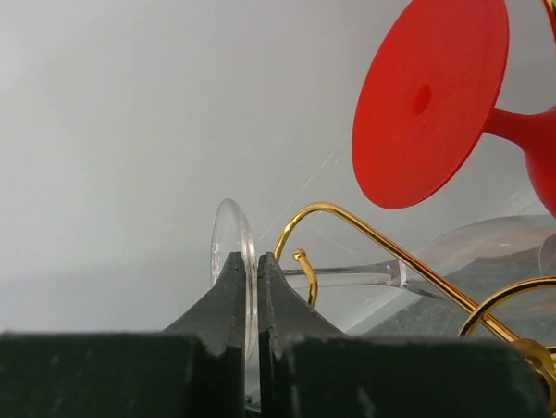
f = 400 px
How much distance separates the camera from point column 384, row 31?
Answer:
31.5 cm
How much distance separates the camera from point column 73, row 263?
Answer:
50.1 cm
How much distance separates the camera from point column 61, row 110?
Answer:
34.3 cm
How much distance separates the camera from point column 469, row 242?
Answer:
46.7 cm
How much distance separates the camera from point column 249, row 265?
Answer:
12.6 cm
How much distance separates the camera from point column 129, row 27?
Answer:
29.8 cm
